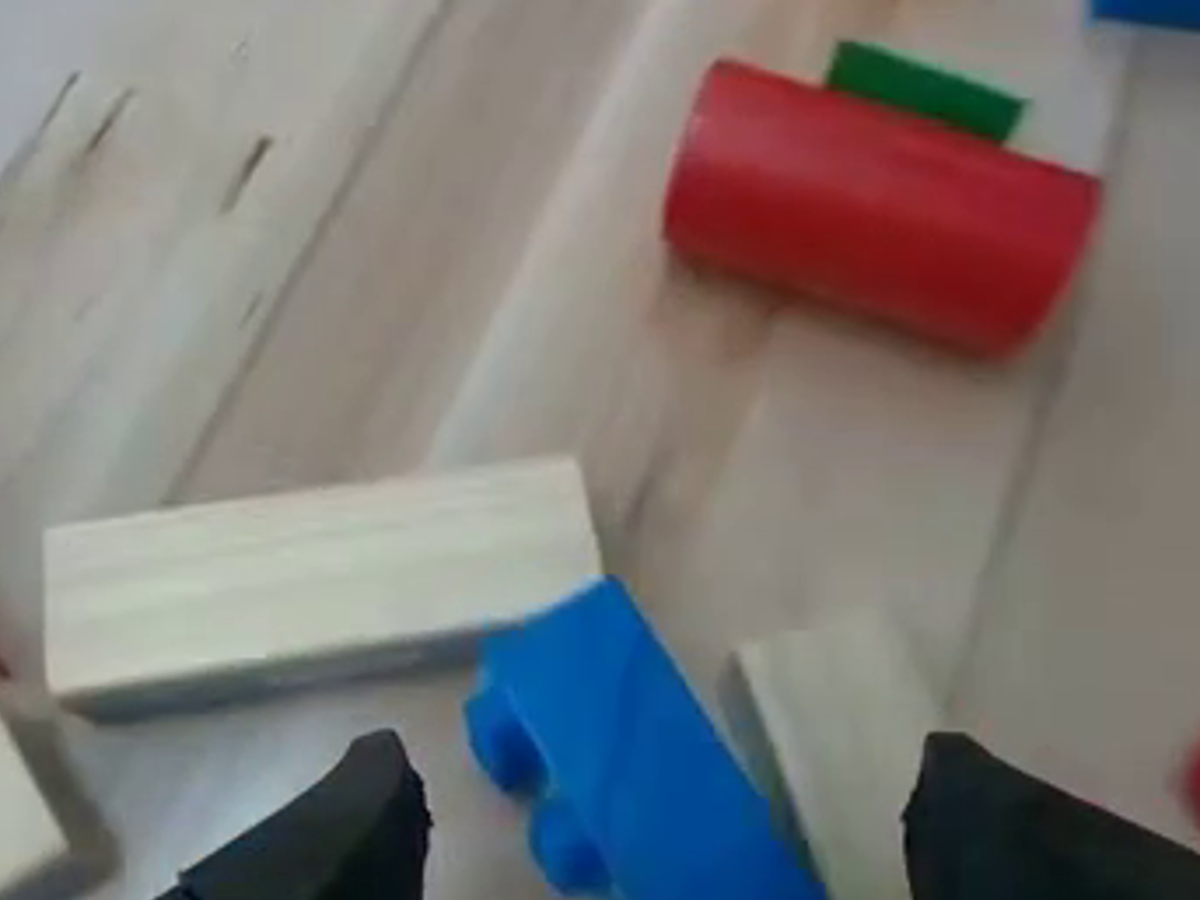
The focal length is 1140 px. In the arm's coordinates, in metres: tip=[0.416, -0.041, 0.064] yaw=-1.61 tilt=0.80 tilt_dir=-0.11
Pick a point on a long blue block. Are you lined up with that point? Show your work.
Long blue block: at (589, 726)
Going straight down, the gripper lands at: (634, 846)
Error right in the image ≈ -0.005 m
Error up in the image ≈ 0.014 m
Image right, in the arm's axes = (cos(yaw), sin(yaw)) = (cos(-1.61), sin(-1.61)) = (-0.039, -0.999)
Image up, in the arm's axes = (-sin(yaw), cos(yaw)) = (0.999, -0.039)
Move = error right · image right + error up · image up = -0.005 · (-0.039, -0.999) + 0.014 · (0.999, -0.039) = (0.014, 0.004) m
Goal = tip + move = (0.416, -0.041) + (0.014, 0.004) = (0.430, -0.037) m
Distance to move = √(0.014² + 0.004²) = 0.015 m
Lined up (within 0.02 m)? 0.015 < 0.02, so yes
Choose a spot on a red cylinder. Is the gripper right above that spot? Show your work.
Red cylinder: at (844, 201)
Going straight down, the gripper lands at: (634, 846)
Error right in the image ≈ 0.034 m
Error up in the image ≈ 0.096 m
Image right, in the arm's axes = (cos(yaw), sin(yaw)) = (cos(-1.61), sin(-1.61)) = (-0.039, -0.999)
Image up, in the arm's axes = (-sin(yaw), cos(yaw)) = (0.999, -0.039)
Move = error right · image right + error up · image up = 0.034 · (-0.039, -0.999) + 0.096 · (0.999, -0.039) = (0.095, -0.038) m
Goal = tip + move = (0.416, -0.041) + (0.095, -0.038) = (0.511, -0.079) m
Distance to move = √(0.095² + (-0.038)²) = 0.102 m
Lined up (within 0.02 m)? 0.102 ≥ 0.02, so no
